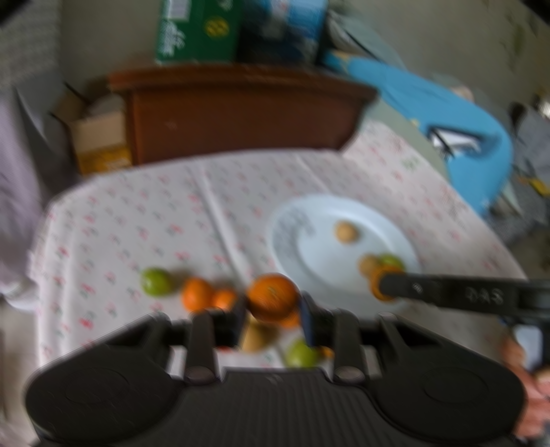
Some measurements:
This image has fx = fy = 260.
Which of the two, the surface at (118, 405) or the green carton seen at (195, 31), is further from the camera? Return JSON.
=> {"estimate": "green carton seen at (195, 31)"}
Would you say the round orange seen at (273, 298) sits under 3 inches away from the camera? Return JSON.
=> {"estimate": false}
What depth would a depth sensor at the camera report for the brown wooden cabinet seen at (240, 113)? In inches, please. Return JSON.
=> {"estimate_in": 15.1}
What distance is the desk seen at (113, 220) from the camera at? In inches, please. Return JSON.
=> {"estimate_in": 11.1}
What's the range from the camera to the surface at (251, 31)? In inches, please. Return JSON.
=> {"estimate_in": 18.3}
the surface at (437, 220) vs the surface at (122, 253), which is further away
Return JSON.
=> {"estimate": "surface at (437, 220)"}
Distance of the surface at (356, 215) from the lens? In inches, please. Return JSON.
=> {"estimate_in": 14.3}
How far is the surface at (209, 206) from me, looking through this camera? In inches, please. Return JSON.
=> {"estimate_in": 13.1}
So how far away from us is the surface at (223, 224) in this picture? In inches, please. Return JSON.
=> {"estimate_in": 12.3}
